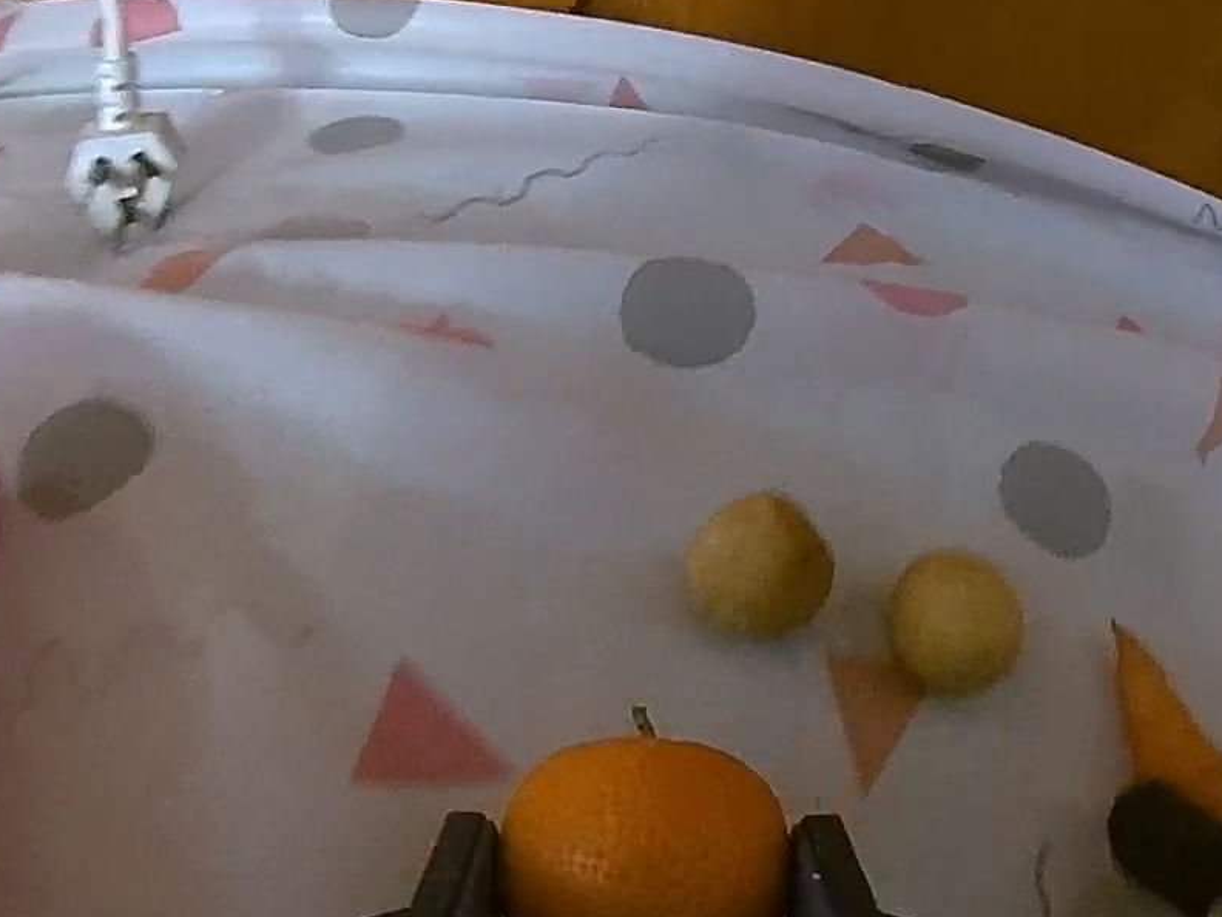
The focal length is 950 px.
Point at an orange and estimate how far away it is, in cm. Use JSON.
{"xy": [642, 852], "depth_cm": 10.5}
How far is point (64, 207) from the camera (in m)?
0.224
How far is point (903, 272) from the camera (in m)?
0.261
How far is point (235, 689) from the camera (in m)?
0.143
